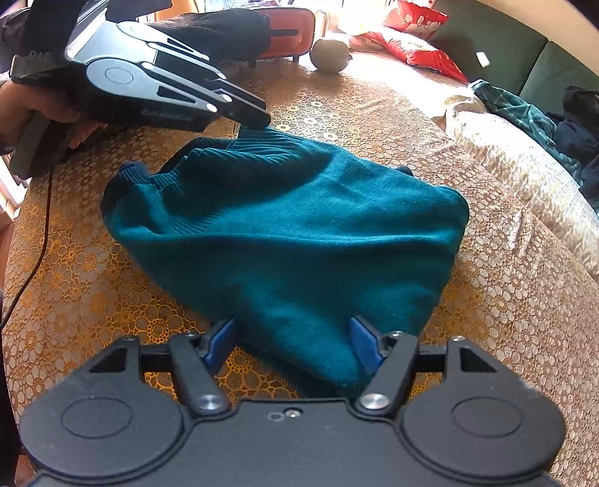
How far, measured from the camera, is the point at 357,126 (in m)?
0.372

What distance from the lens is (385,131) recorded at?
373 mm

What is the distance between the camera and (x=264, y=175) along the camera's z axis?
213 mm

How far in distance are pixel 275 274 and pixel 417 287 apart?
94 millimetres

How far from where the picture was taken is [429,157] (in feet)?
1.129

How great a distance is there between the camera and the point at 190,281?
16.2 centimetres

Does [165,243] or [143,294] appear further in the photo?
[143,294]

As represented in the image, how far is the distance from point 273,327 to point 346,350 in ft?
0.134

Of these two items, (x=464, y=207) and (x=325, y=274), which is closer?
(x=325, y=274)

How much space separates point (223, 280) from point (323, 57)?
55.9 cm

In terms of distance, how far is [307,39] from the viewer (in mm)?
510

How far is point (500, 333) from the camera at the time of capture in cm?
19.9

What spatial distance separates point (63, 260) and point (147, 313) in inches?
5.14

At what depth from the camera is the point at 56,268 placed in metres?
0.206

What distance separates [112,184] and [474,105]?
986 millimetres

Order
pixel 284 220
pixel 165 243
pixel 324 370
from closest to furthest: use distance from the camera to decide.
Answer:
pixel 324 370 < pixel 165 243 < pixel 284 220

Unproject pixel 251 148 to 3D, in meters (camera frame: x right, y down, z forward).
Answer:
(-0.037, -0.094, 0.228)

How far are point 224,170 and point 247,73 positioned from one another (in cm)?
43.0

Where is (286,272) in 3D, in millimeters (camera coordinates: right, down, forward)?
(-5, 9, 160)

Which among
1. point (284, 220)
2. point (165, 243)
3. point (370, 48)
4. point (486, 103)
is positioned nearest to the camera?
point (165, 243)

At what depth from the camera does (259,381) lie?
172mm

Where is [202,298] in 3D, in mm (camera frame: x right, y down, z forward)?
(-55, 25, 160)

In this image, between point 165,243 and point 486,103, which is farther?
point 486,103
